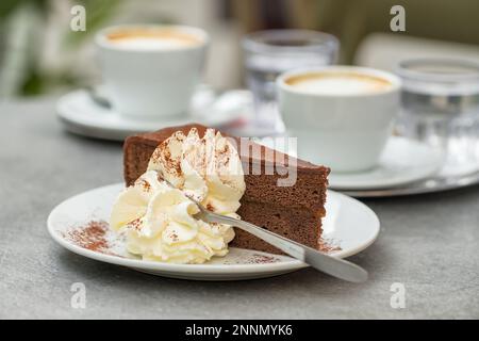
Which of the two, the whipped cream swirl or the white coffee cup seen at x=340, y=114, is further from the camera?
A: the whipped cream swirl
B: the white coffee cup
B: the white coffee cup
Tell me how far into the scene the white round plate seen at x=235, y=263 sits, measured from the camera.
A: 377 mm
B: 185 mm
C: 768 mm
C: 768 mm
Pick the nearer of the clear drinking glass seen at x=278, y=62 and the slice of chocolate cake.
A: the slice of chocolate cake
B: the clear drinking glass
A: the slice of chocolate cake
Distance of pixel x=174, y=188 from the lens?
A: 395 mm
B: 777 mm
B: 777 mm
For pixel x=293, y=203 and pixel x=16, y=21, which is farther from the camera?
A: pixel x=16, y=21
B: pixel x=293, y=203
A: pixel x=16, y=21
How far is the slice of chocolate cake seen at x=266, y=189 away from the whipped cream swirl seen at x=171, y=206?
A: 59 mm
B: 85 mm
A: 59 mm
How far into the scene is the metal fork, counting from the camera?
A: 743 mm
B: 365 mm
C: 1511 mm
A: 743 mm
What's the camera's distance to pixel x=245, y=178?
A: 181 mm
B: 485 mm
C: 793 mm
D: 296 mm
C: 793 mm
